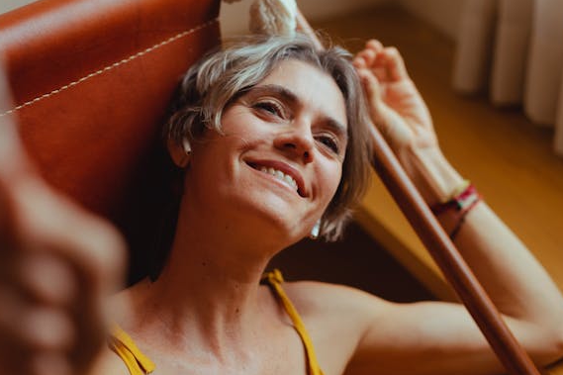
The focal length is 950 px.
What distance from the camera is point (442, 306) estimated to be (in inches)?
56.8

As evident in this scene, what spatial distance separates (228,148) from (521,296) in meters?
0.56

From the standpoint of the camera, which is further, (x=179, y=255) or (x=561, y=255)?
(x=561, y=255)

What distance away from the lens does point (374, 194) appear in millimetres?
1832

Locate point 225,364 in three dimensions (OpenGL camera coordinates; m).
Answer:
(-0.08, -0.24, -1.27)

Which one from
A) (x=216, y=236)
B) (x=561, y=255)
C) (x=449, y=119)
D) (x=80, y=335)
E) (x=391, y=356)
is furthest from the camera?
(x=449, y=119)

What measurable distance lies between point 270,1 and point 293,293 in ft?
1.40

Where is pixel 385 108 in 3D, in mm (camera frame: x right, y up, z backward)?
(167, 127, -1534)

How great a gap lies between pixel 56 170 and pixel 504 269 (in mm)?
693

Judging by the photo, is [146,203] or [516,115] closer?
[146,203]

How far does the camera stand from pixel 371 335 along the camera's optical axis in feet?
4.60

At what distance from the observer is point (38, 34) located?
1204mm

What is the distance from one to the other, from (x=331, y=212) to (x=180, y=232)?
268 millimetres

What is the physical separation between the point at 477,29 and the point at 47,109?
1.07 metres

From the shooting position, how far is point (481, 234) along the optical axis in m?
1.50

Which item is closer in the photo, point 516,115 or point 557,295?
point 557,295

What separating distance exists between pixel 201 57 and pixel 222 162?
27 cm

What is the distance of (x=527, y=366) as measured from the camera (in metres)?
1.29

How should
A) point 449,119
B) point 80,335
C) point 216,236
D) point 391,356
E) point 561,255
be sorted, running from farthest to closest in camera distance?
point 449,119 → point 561,255 → point 391,356 → point 216,236 → point 80,335

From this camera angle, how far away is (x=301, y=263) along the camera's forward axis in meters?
2.21

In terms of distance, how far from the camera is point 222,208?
115cm

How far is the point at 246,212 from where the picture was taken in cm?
113

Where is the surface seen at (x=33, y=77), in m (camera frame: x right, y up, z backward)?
(-0.32, 0.14, -1.22)
